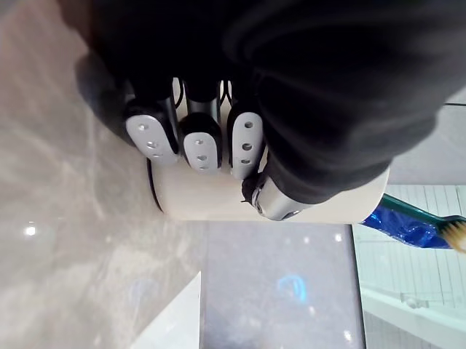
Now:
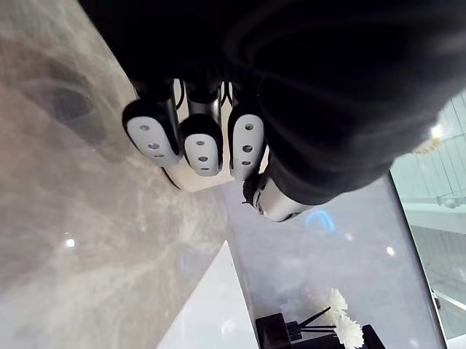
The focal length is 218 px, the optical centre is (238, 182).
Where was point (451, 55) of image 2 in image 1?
on the gripper
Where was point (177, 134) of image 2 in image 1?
on the gripper
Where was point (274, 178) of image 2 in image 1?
on the gripper
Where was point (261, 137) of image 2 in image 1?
on the gripper
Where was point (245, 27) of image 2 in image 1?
on the gripper
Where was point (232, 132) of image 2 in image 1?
on the gripper
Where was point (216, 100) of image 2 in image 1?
on the gripper
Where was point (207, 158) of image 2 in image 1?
on the gripper
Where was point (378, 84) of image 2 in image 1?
on the gripper
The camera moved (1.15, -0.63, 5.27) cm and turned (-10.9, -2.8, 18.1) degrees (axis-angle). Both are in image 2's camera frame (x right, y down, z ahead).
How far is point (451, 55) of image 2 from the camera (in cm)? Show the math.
In image 1: it moves with the camera, so can't triangulate
Depth by eye: about 3.6 cm
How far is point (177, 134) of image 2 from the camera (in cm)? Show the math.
In image 1: it moves with the camera, so can't triangulate
Depth by eye: about 10.7 cm
